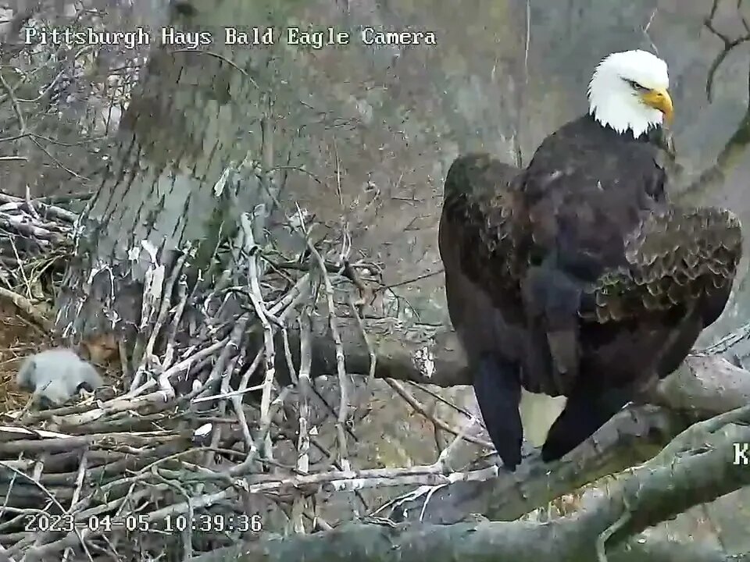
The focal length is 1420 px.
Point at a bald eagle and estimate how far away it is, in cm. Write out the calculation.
Pixel: (579, 267)
Endpoints: (513, 468), (648, 54)
Apparent size = sqrt((648 - 513)^2 + (468 - 54)^2) = 435 px
Actual size ≈ 76.0 cm
Depth = focal length * actual size / apparent size = 1420 * 76.0 / 435 = 248.1 cm
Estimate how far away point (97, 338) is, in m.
2.776
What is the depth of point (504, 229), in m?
2.480
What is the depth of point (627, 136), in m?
2.644
